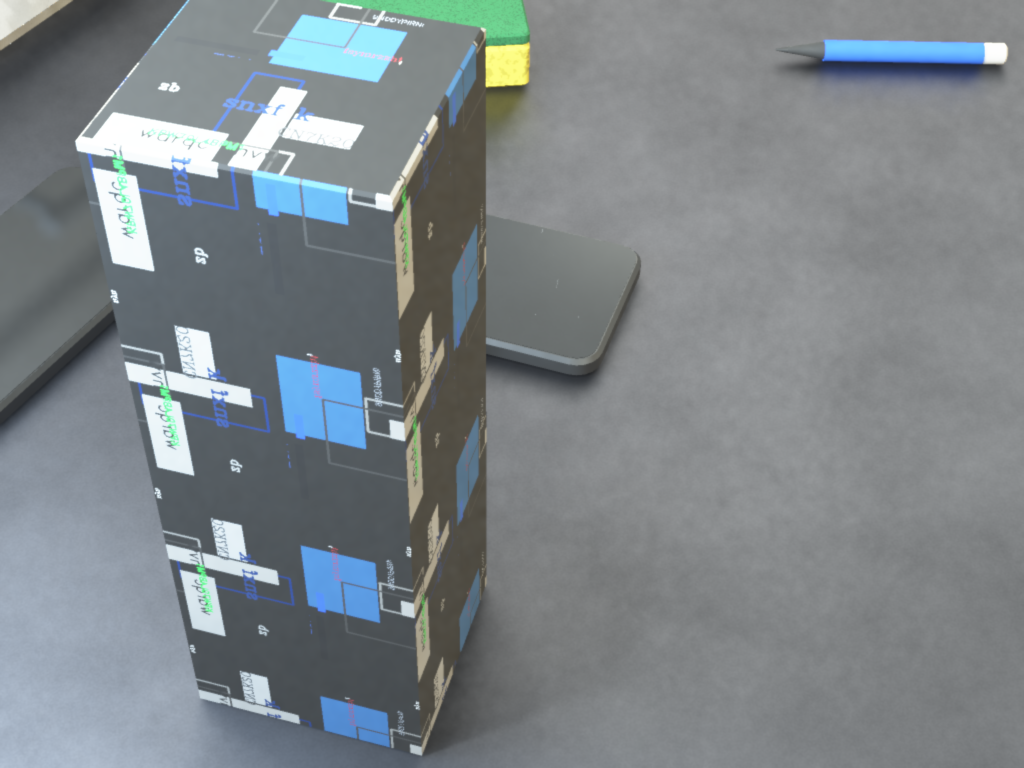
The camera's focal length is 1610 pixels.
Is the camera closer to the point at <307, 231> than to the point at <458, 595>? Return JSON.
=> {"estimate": true}
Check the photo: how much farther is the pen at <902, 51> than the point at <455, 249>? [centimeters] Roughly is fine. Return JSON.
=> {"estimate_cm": 34}
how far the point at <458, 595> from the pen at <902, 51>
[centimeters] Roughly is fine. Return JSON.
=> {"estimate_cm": 38}
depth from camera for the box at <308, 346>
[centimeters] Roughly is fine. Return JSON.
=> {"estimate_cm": 36}
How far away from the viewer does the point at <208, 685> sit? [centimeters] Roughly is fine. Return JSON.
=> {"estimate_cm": 48}
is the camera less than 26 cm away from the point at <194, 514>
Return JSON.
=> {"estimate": false}
